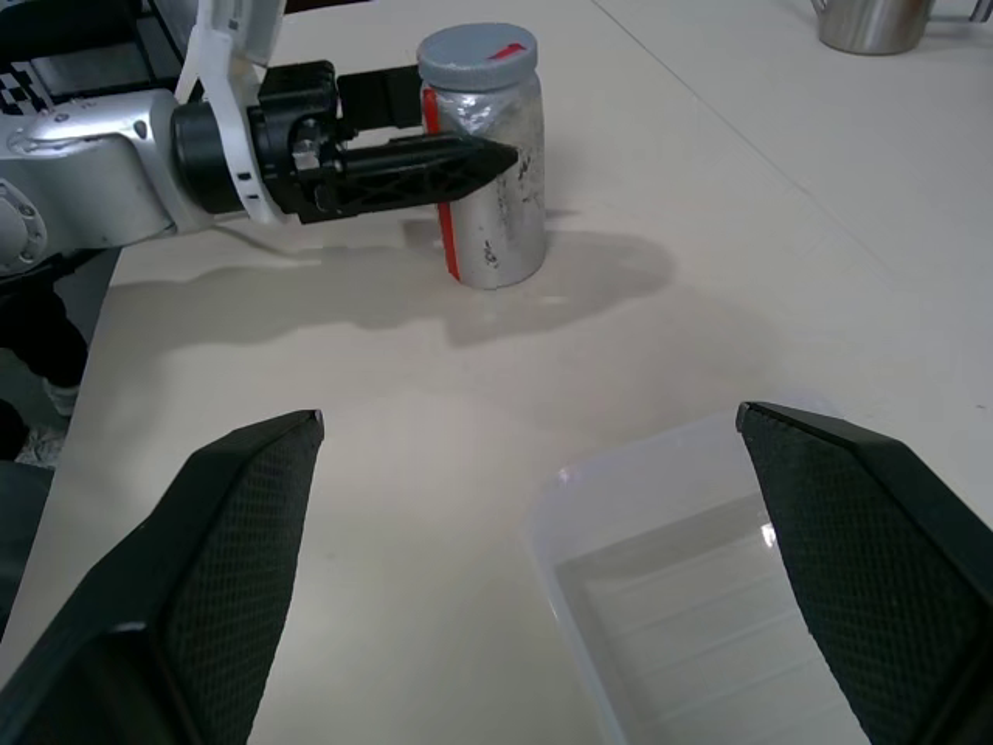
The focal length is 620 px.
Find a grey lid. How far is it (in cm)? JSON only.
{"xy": [474, 55], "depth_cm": 25.8}
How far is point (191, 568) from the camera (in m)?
0.06
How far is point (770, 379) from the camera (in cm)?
27.5
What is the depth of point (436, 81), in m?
0.26
